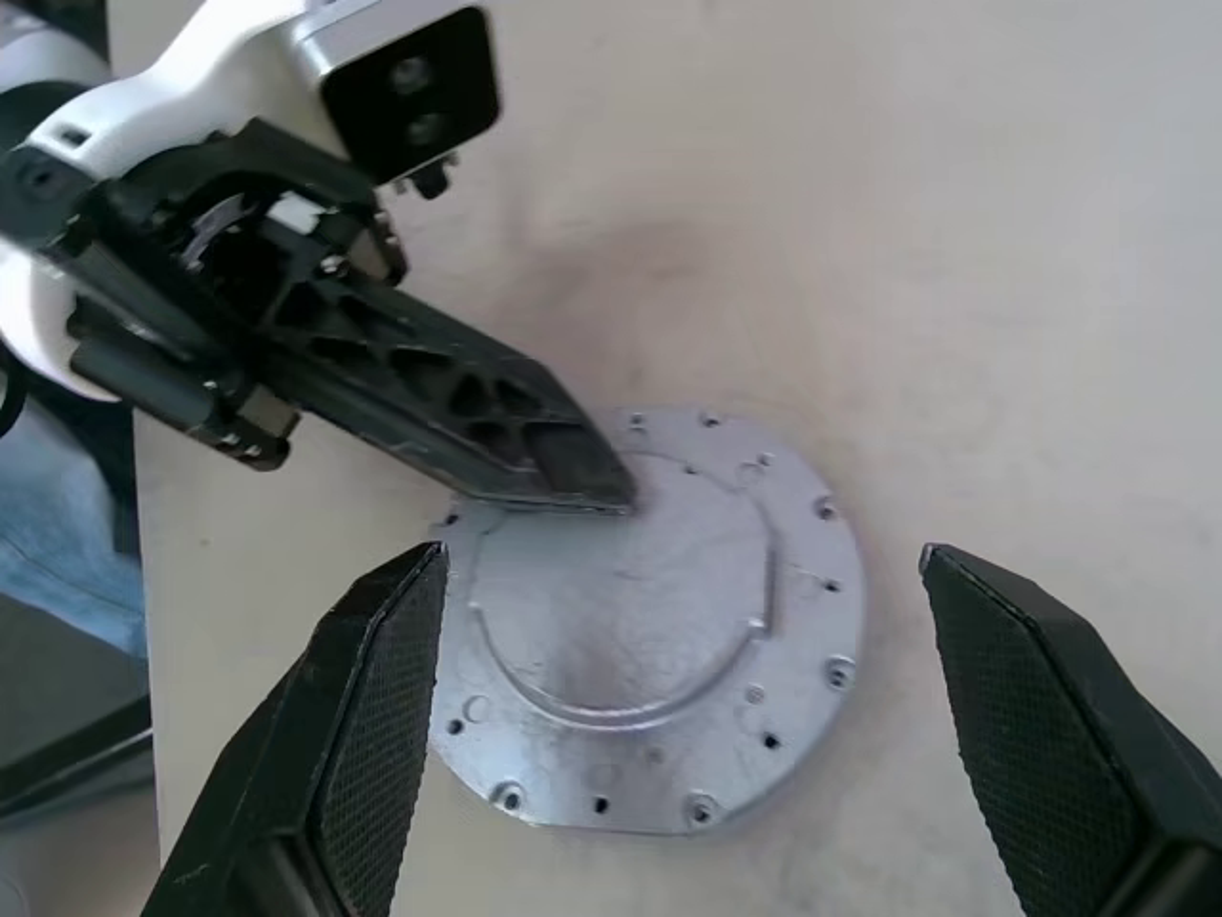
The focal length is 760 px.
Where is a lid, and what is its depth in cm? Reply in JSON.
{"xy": [659, 633], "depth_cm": 13.7}
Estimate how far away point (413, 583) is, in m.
0.088
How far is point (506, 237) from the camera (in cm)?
23.4
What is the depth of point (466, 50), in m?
0.156
